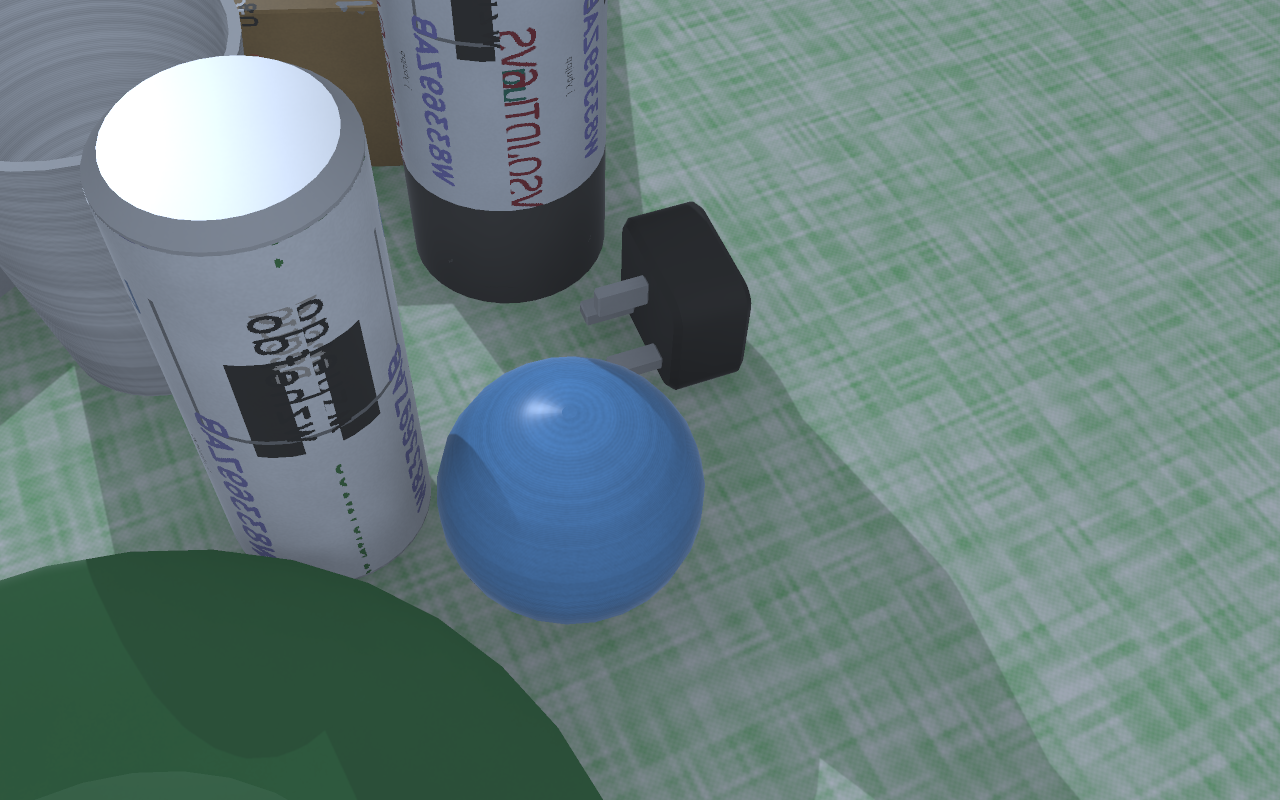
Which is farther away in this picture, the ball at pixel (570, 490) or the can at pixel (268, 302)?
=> ball
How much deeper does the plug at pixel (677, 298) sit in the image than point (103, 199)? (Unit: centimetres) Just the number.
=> 11.4
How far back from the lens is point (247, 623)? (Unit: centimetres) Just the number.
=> 31.4
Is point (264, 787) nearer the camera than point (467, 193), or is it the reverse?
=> point (264, 787)
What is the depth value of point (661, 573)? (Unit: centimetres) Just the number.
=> 30.5
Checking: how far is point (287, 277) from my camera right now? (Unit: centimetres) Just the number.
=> 24.4
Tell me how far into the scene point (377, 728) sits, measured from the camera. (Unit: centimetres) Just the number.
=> 30.4
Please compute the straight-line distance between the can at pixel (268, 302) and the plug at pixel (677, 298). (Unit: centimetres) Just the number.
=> 13.2
